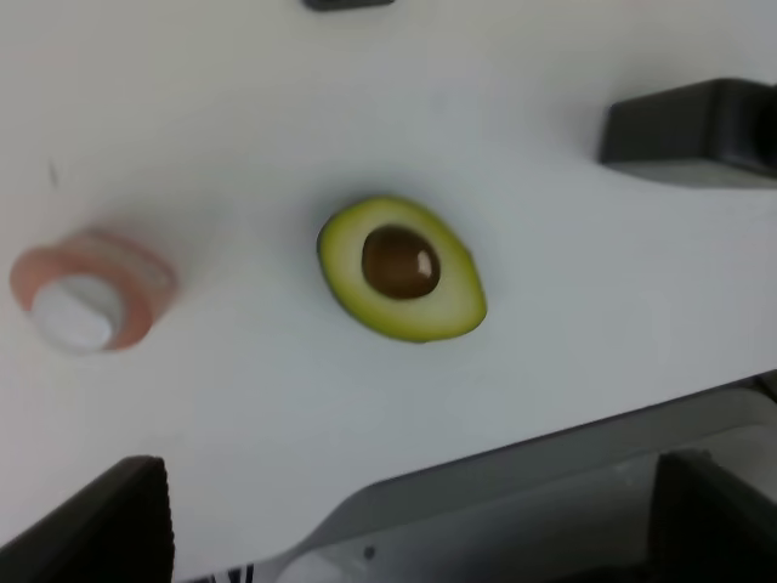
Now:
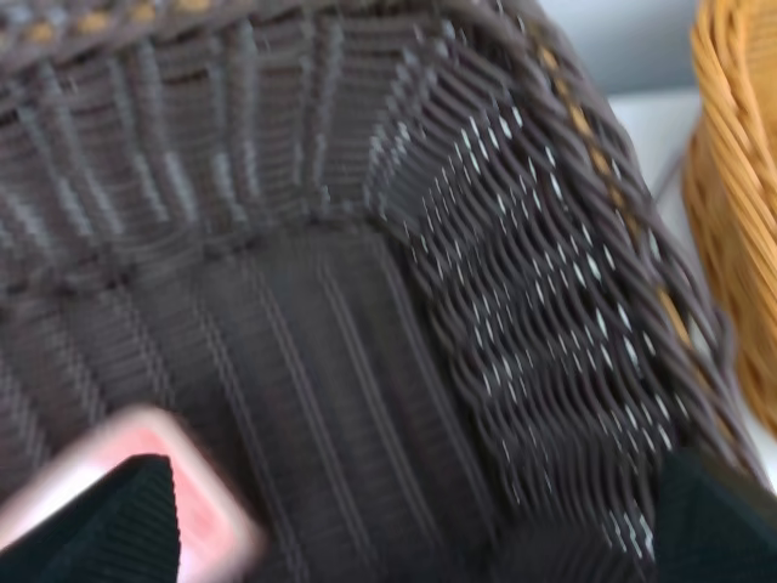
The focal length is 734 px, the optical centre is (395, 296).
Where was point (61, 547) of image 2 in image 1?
on the gripper
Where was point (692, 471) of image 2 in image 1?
on the gripper
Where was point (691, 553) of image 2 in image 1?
on the gripper
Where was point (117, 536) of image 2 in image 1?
on the gripper
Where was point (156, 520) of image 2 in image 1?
on the gripper
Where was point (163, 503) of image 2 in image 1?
on the gripper
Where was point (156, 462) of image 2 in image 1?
on the gripper
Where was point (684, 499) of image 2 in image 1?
on the gripper
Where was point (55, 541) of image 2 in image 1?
on the gripper
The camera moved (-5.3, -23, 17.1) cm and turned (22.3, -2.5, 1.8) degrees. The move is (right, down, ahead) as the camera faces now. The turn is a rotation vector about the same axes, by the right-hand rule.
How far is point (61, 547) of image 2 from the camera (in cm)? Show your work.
Same point in image 1: it moves with the camera, so can't triangulate
Depth ~ 9.0 cm
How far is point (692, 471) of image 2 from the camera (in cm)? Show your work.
Same point in image 1: it moves with the camera, so can't triangulate
Depth ~ 10.8 cm
